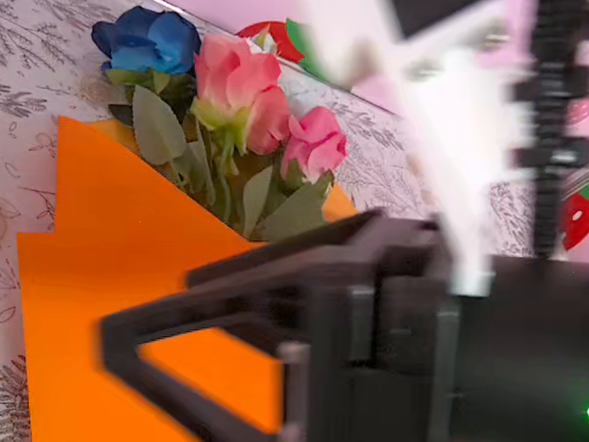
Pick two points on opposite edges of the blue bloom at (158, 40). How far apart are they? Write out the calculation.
Real size ≈ 7.8 cm
Edge pixels: (92, 38), (199, 42)
Size in pixels = √((199 - 92)² + (42 - 38)²) = 107 px
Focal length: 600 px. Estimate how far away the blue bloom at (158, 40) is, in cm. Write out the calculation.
Depth = focal length × real size / size in pixels = 600 × 7.8 / 107 = 43.7 cm
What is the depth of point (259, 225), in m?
0.427
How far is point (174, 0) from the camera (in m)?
0.553
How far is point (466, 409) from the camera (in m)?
0.151
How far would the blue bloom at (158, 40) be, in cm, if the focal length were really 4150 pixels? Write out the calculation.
Depth = focal length × real size / size in pixels = 4150 × 7.8 / 107 = 302.5 cm
